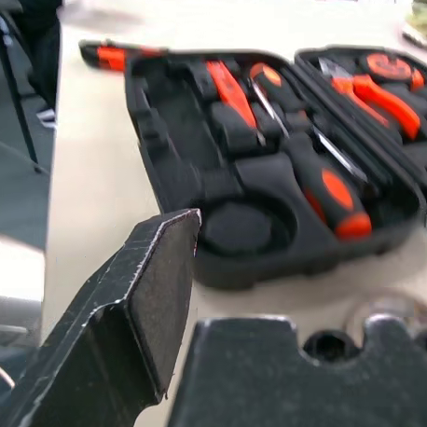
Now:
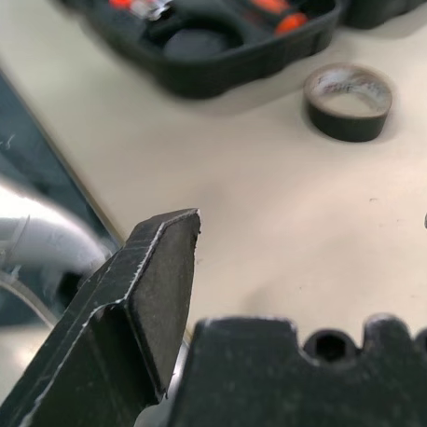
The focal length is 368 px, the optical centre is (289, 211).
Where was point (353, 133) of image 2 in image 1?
hidden
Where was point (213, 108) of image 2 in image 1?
[238, 306]
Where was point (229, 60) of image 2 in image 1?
[269, 262]
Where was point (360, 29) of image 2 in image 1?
out of view
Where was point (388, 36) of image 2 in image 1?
out of view
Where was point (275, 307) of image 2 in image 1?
out of view
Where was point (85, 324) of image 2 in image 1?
on the gripper
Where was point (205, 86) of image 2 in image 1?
[236, 281]
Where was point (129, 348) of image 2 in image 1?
on the gripper
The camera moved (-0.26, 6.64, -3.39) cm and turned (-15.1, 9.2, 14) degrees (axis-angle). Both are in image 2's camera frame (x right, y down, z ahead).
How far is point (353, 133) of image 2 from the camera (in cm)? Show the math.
Same point in image 1: hidden, so can't triangulate
Estimated depth: about 20.1 cm
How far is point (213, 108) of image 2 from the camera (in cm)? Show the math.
Same point in image 1: (238, 306)
Lens distortion: small
Corrected for the turn = (238, 306) rotated by (15.1, -9.2, -14) degrees = (192, 226)
Shift in y = 226 - 108 = 118 px
Pixels from centre = 226 - 211 = 15 px
Depth = (focal length * move down - pixels from centre * move ahead) / shift = (368 * 6.64 - 15 * (-3.39)) / 118 = (2443.52 - (-50.85)) / 118 = 2494.37 / 118 = 21.1 cm
